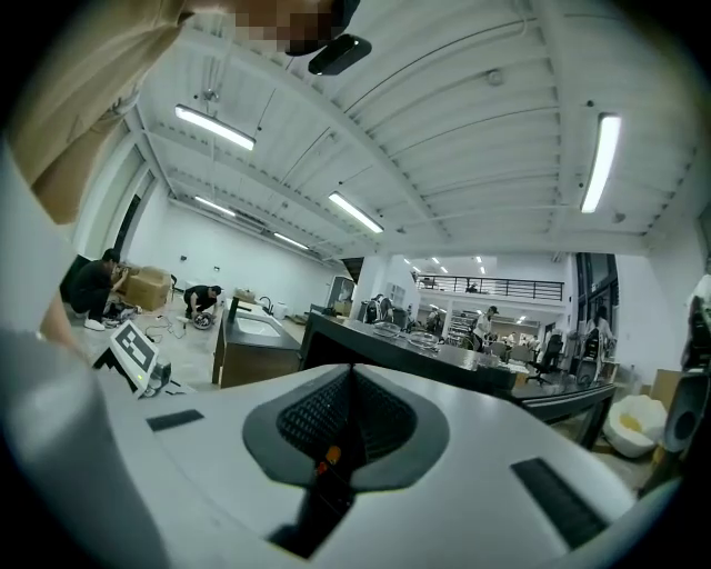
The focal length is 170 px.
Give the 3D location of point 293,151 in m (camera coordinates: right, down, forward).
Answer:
(-0.832, -1.744, 1.871)

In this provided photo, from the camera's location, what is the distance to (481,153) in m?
1.12

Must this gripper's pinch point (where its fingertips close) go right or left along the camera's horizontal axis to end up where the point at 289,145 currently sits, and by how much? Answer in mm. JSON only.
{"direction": "left", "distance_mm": 854}

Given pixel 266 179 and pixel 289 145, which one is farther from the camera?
pixel 266 179

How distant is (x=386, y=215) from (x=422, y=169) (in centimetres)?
109.9

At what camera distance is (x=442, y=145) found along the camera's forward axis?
4.013 feet

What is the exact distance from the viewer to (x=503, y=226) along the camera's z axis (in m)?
1.78

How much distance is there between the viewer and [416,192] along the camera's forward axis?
6.505 ft

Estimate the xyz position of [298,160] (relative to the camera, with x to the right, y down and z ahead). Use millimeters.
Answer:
(-811, -1704, 2022)

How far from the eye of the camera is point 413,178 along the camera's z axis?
1760 mm

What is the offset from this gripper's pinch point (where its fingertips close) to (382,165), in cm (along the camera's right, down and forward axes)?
(30.5, -133.7, 153.3)

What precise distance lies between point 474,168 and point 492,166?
0.18 metres

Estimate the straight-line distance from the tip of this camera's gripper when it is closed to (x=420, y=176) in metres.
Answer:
2.17

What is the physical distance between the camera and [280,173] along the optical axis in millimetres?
2405

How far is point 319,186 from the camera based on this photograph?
97.09 inches

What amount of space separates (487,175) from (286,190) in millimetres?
3037

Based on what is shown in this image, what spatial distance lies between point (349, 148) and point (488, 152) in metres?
1.43

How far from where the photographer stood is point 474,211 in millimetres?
1733

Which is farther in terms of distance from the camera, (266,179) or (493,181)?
(266,179)

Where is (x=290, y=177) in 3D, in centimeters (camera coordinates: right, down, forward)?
(-107.6, -171.7, 243.2)

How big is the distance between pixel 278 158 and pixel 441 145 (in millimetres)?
2185

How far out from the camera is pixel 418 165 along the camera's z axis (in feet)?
5.12

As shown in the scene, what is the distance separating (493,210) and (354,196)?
1947 mm
